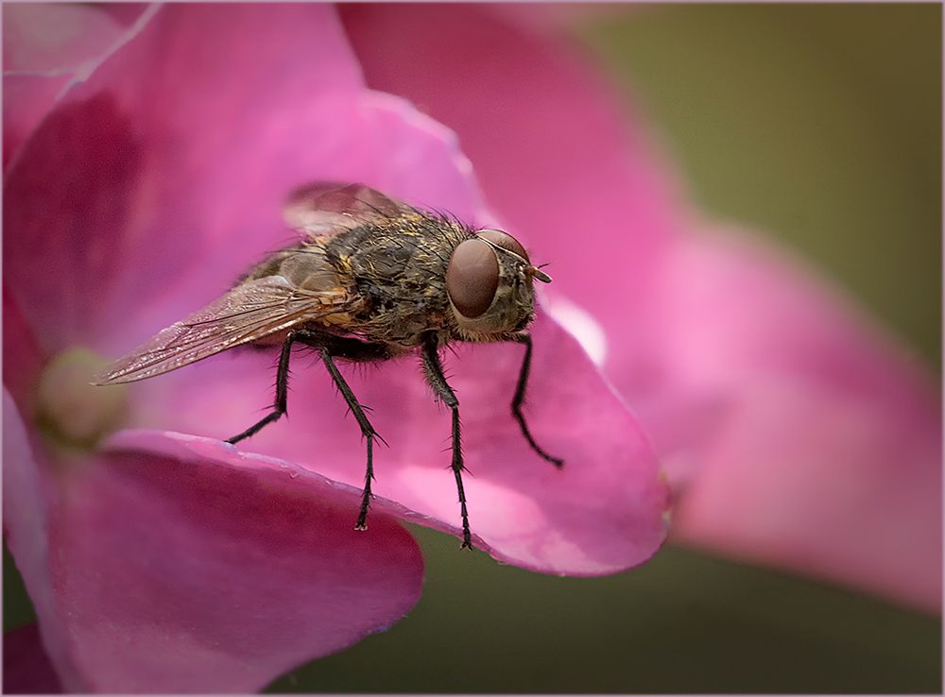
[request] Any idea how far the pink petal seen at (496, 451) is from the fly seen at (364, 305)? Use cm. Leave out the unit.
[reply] 0.4
